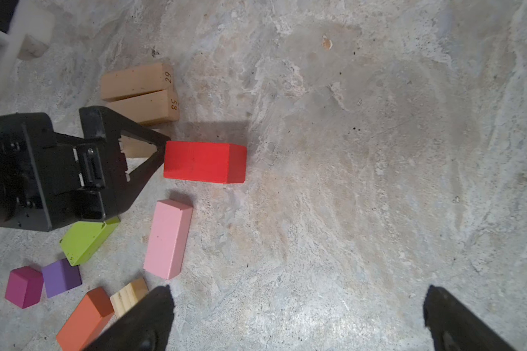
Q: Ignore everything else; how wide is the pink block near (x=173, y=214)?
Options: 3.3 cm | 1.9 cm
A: 3.3 cm
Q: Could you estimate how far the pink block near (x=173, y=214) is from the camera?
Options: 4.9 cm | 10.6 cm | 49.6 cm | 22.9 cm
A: 22.9 cm
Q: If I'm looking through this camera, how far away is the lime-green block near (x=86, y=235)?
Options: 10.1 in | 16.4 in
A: 10.1 in
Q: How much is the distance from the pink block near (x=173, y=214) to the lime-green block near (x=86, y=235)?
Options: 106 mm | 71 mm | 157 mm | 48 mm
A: 106 mm
